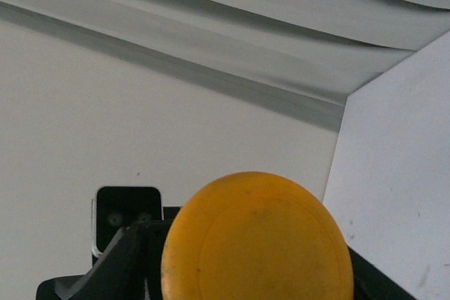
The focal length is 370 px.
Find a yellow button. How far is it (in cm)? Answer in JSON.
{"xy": [258, 273], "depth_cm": 6.9}
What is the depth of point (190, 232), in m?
0.072
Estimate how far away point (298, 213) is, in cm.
7.3
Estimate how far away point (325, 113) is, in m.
0.839
